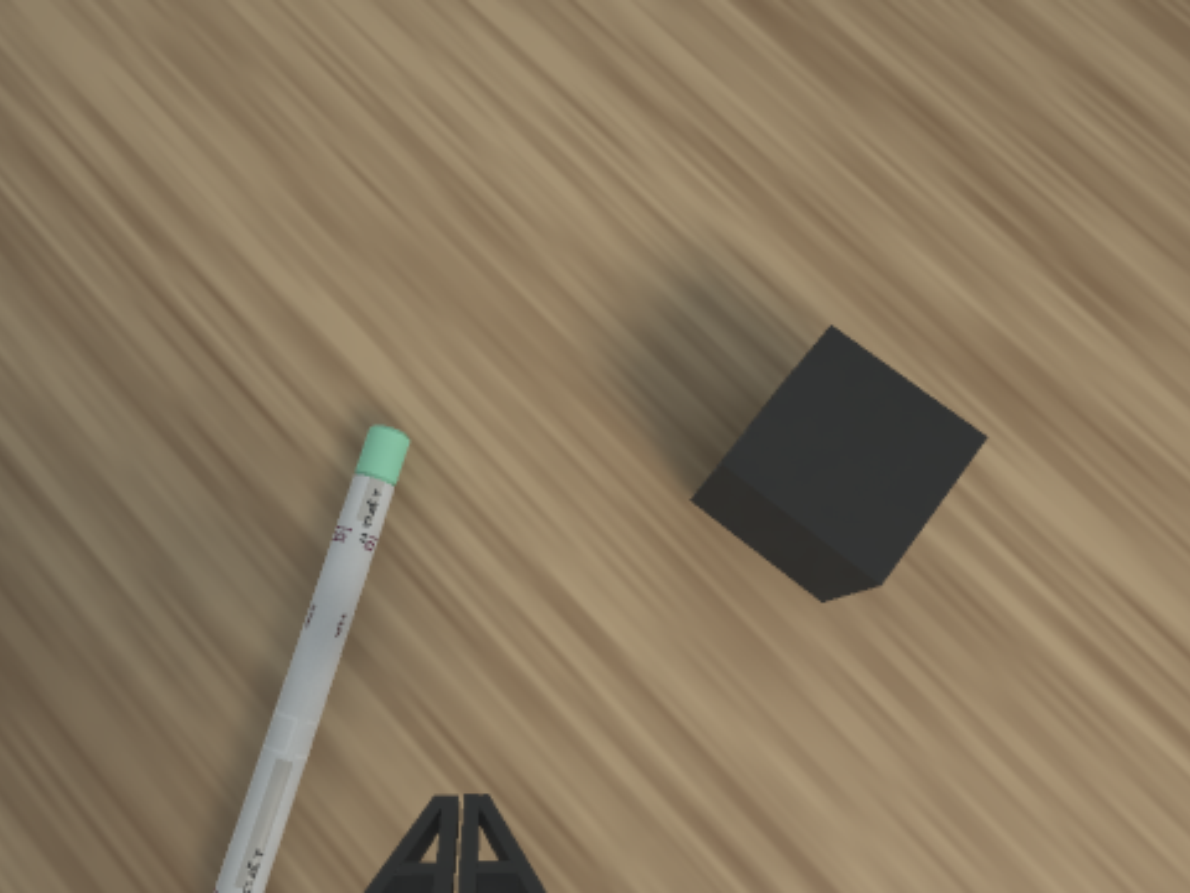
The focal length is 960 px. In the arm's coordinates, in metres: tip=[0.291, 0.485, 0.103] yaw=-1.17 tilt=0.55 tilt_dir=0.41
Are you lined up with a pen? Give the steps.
Pen: pixel (313, 666)
Where the gripper would land: (473, 782)
Gap right in the picture ≈ -0.036 m
Gap up in the picture ≈ 0.026 m
Picture right, in the arm's axes = (cos(yaw), sin(yaw)) = (cos(-1.17), sin(-1.17)) = (0.390, -0.921)
Picture up, in the arm's axes = (-sin(yaw), cos(yaw)) = (0.921, 0.390)
Move = gap right · picture right + gap up · picture up = -0.036 · (0.390, -0.921) + 0.026 · (0.921, 0.390) = (0.010, 0.043) m
Goal = tip + move = (0.291, 0.485) + (0.010, 0.043) = (0.301, 0.528) m
Length of the move = √(0.010² + 0.043²) = 0.044 m
Lined up (within 0.02 m)? 0.044 ≥ 0.02, so no
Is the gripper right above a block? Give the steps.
Block: pixel (839, 470)
Where the gripper would land: (473, 782)
Gap right in the picture ≈ 0.078 m
Gap up in the picture ≈ 0.064 m
Picture right, in the arm's axes = (cos(yaw), sin(yaw)) = (cos(-1.17), sin(-1.17)) = (0.390, -0.921)
Picture up, in the arm's axes = (-sin(yaw), cos(yaw)) = (0.921, 0.390)
Move = gap right · picture right + gap up · picture up = 0.078 · (0.390, -0.921) + 0.064 · (0.921, 0.390) = (0.089, -0.047) m
Goal = tip + move = (0.291, 0.485) + (0.089, -0.047) = (0.380, 0.438) m
Length of the move = √(0.089² + (-0.047)²) = 0.101 m
Lined up (within 0.02 m)? 0.101 ≥ 0.02, so no
